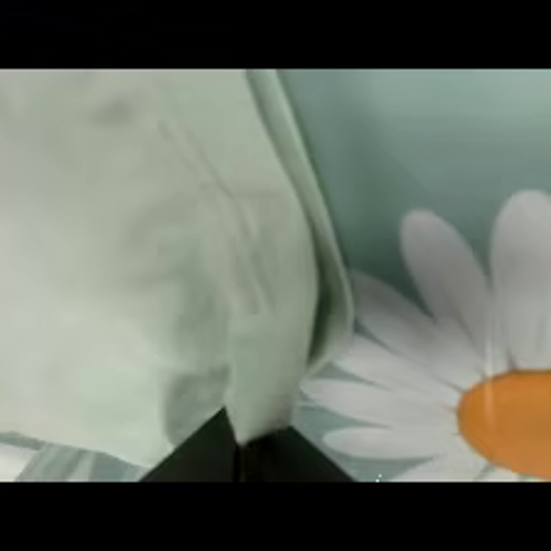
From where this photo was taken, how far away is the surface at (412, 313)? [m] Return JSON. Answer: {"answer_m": 0.141}
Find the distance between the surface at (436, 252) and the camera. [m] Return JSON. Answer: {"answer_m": 0.127}
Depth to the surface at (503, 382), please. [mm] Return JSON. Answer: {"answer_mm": 144}
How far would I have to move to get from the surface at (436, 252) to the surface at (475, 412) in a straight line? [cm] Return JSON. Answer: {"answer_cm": 5.3}
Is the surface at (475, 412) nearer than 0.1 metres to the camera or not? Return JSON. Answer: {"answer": false}
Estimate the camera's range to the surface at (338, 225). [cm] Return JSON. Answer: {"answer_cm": 13.3}
